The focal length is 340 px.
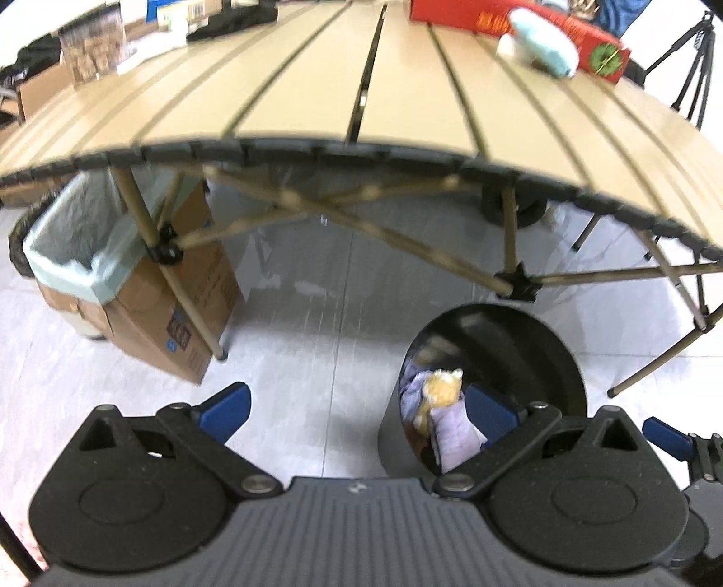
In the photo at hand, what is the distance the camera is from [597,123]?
0.188 meters

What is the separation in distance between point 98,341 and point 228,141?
27.72 inches

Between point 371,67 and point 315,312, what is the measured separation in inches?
19.94

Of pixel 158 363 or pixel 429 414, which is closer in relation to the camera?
pixel 429 414

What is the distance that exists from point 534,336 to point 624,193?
260 millimetres

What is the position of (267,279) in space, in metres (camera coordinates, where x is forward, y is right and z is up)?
(0.692, -0.194, 0.050)

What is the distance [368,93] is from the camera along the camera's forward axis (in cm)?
16.3

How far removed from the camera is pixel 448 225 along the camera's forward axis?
0.804 metres

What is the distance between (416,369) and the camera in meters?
0.482

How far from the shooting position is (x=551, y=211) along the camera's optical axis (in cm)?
80.7

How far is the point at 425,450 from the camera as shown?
45.9 cm

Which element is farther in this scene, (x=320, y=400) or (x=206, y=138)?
(x=320, y=400)

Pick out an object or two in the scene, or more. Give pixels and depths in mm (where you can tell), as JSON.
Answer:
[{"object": "bin", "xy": [533, 352], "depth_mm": 379}, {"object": "long red box", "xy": [568, 28]}, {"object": "table", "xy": [316, 86], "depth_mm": 167}, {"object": "green bag", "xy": [113, 270], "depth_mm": 292}]

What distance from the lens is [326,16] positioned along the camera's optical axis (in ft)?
1.025

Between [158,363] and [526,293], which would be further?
[158,363]

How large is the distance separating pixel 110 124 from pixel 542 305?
2.634 ft

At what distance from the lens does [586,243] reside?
0.818 metres

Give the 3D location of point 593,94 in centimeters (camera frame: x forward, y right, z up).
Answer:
(24.1, 24.7, 22.2)
